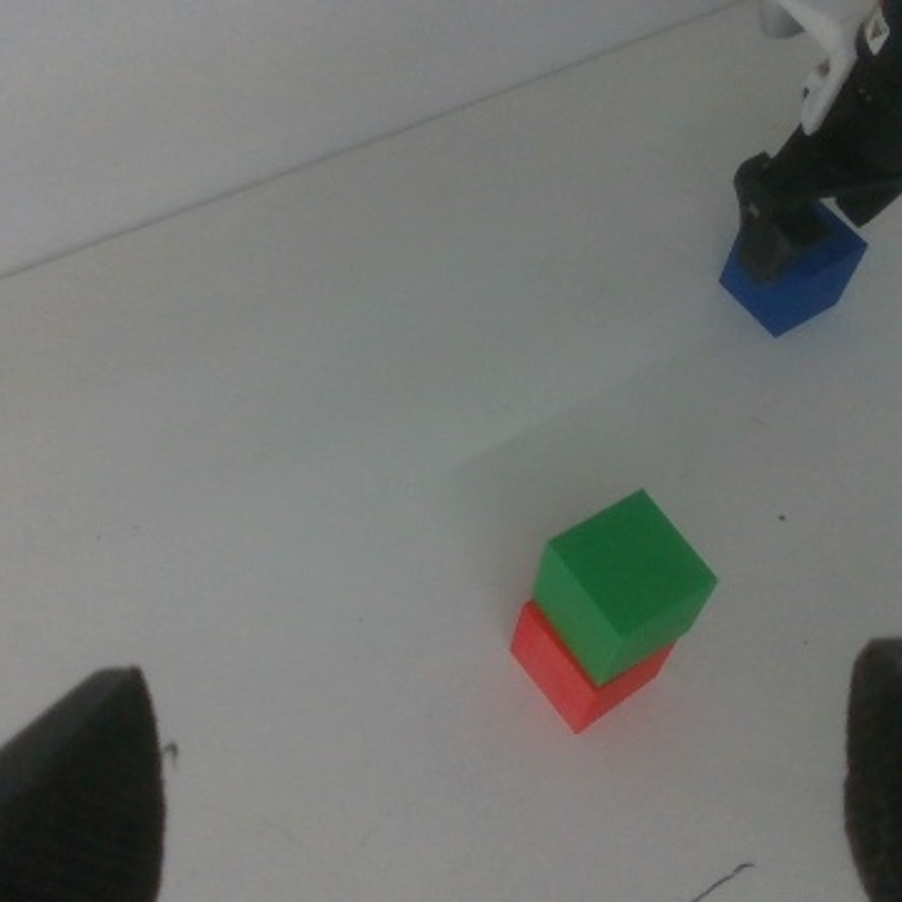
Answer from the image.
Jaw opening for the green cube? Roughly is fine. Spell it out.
six centimetres
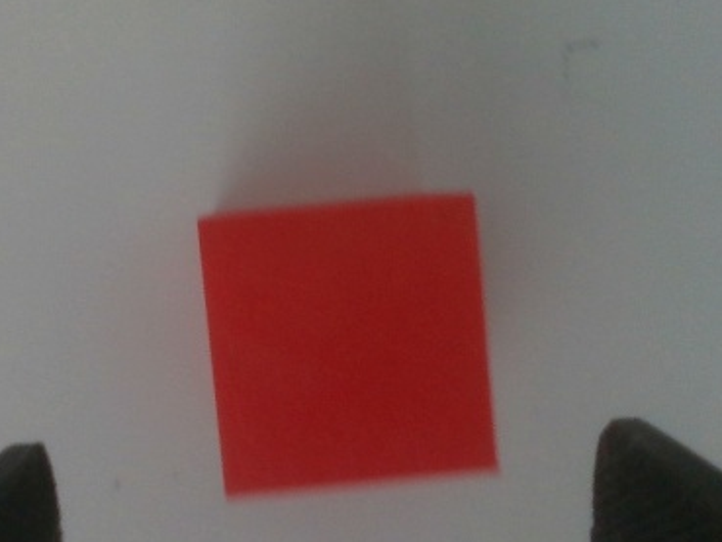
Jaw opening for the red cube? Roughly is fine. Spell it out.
five centimetres
